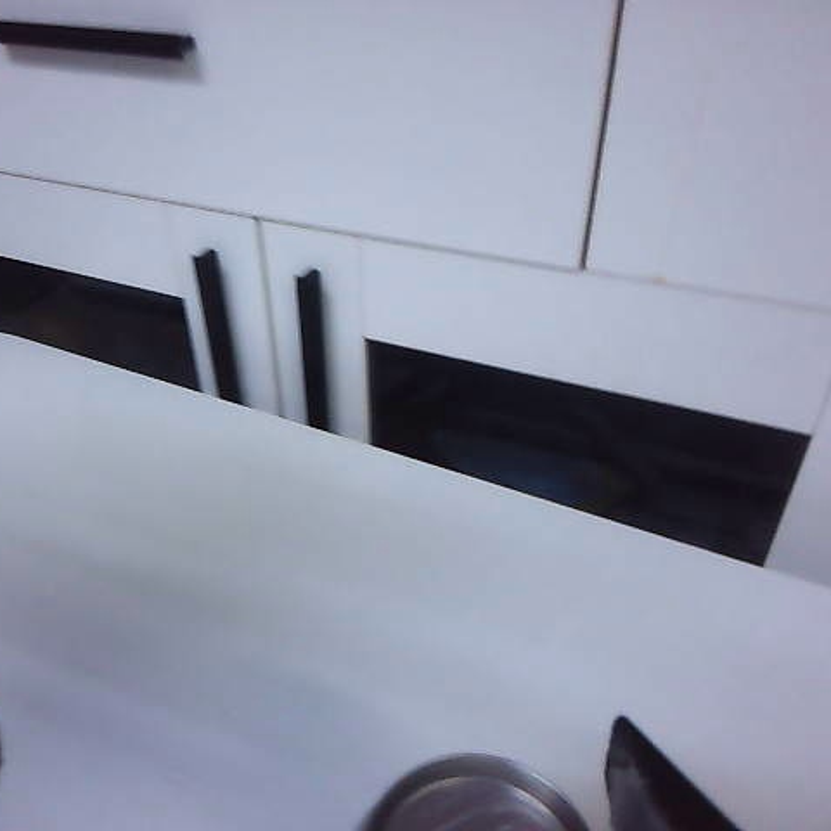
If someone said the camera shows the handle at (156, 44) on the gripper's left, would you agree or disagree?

agree

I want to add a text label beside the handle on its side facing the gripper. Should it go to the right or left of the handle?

right

